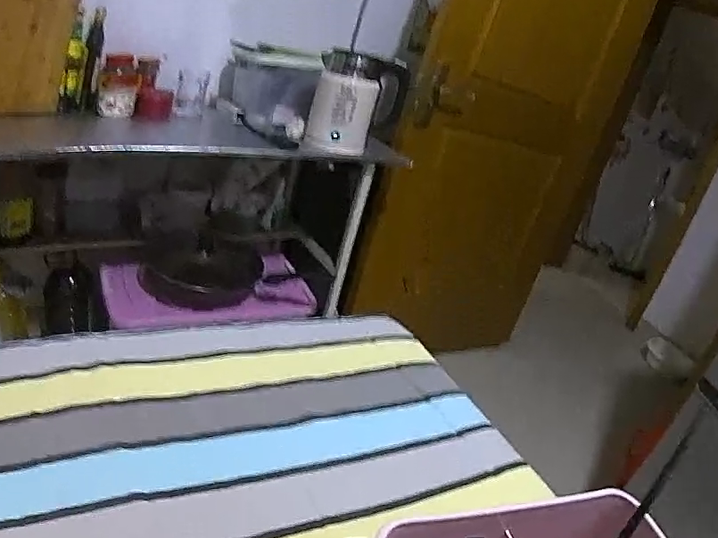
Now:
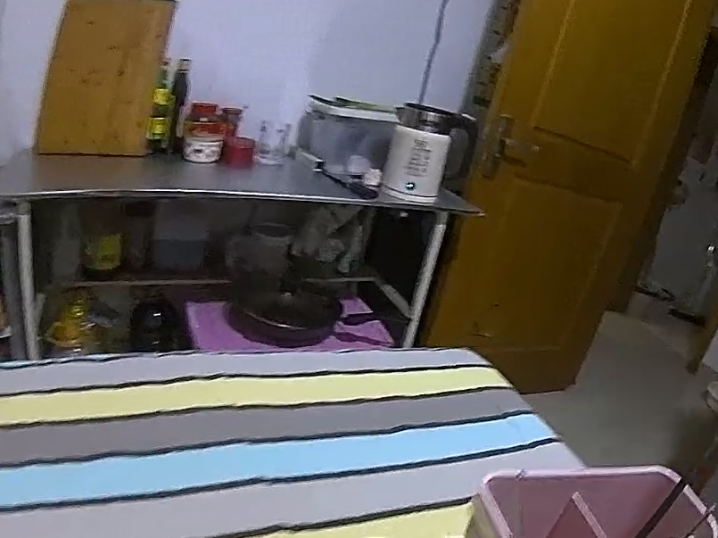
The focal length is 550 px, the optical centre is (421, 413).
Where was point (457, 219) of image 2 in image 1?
[385, 171]
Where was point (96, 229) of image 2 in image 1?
[6, 193]
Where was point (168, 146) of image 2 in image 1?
[81, 102]
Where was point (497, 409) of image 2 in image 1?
[418, 390]
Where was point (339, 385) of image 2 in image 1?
[236, 369]
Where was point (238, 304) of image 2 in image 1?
[153, 267]
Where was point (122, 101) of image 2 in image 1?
[34, 56]
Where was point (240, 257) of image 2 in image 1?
[156, 217]
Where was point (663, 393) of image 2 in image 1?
[601, 349]
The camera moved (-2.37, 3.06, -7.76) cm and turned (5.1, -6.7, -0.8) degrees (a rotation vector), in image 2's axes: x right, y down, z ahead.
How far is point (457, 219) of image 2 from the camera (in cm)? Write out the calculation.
Match in image 1: (385, 171)
Lens distortion: too large to triangulate
Estimated depth ≈ 149.9 cm
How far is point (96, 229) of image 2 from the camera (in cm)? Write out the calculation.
Match in image 1: (6, 193)
Lens distortion: too large to triangulate
Estimated depth ≈ 120.3 cm
